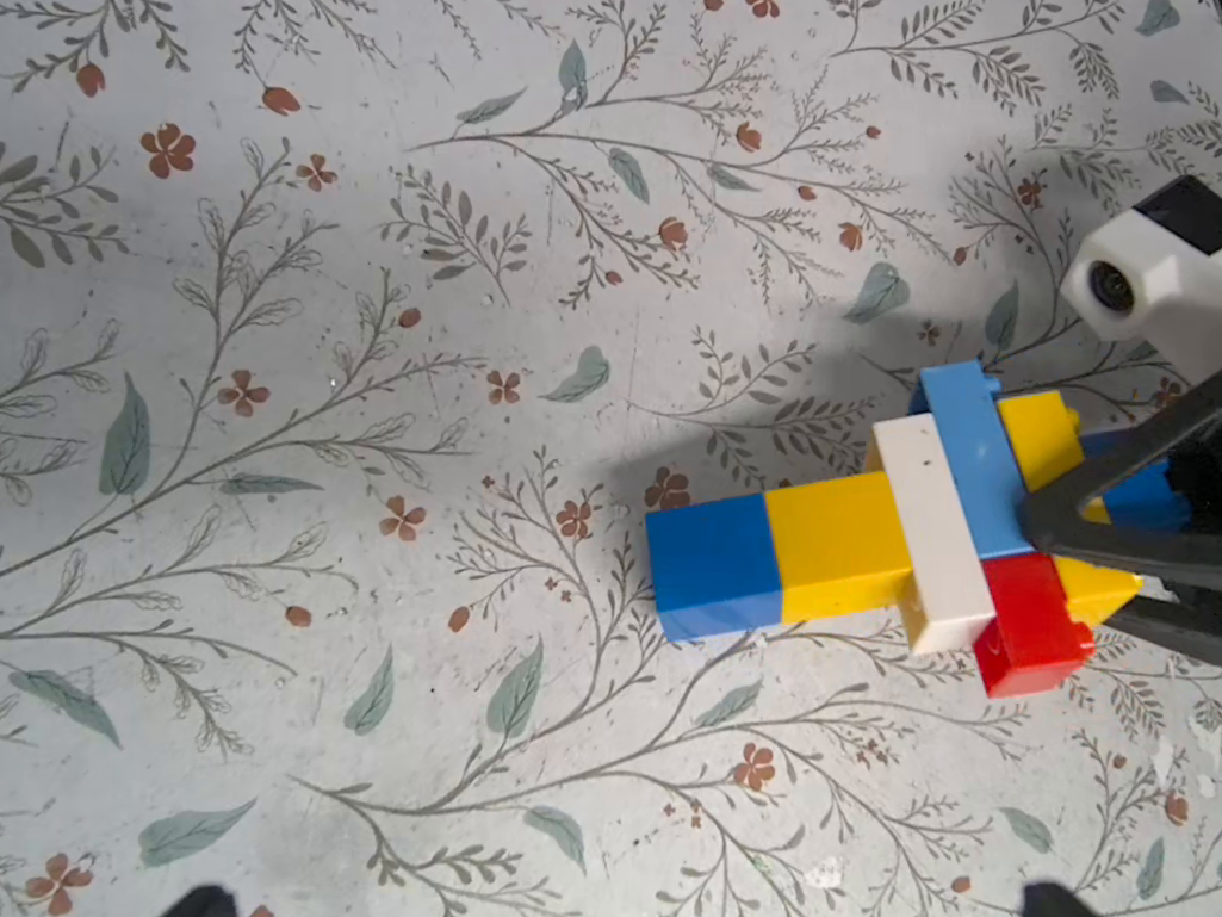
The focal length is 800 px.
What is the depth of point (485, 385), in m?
0.278
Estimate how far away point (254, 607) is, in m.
0.248
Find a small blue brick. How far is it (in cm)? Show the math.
Position in the image: (713, 562)
Opposite edges: (703, 504), (725, 633)
Span in pixels = √((725 - 703)² + (633 - 504)²) = 131 px
Actual span ≈ 3.9 cm
Depth = focal length × actual span / span in pixels = 800 × 3.9 / 131 = 23.8 cm
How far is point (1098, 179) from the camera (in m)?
0.369
